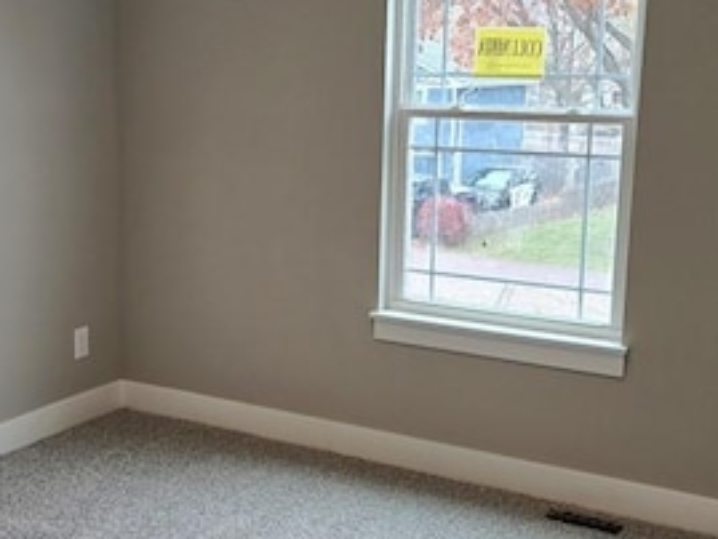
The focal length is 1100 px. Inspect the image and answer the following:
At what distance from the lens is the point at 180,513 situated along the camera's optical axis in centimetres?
345

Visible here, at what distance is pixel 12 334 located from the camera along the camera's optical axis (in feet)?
12.8

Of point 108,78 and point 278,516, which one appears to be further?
point 108,78

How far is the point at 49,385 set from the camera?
13.5 feet

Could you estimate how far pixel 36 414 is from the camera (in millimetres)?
4046

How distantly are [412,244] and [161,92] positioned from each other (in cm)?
114

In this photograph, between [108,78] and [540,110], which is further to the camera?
[108,78]

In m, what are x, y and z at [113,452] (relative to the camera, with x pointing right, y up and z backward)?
(-0.89, -0.66, -3.96)

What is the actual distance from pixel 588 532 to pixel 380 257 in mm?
1151

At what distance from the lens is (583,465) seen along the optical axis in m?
3.61

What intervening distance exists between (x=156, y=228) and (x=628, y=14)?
1937 mm

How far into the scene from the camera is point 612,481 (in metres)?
3.57

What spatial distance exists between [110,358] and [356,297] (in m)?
1.14

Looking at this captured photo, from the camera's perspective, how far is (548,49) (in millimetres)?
3547

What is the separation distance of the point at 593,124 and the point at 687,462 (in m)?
1.09

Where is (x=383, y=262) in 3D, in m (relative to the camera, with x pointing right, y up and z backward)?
(0.08, 0.02, -3.88)

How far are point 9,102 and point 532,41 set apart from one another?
1786 mm

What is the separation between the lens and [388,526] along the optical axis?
341 centimetres

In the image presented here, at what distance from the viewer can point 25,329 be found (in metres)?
3.97

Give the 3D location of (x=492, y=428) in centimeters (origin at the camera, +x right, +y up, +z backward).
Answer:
(45, -54, -375)
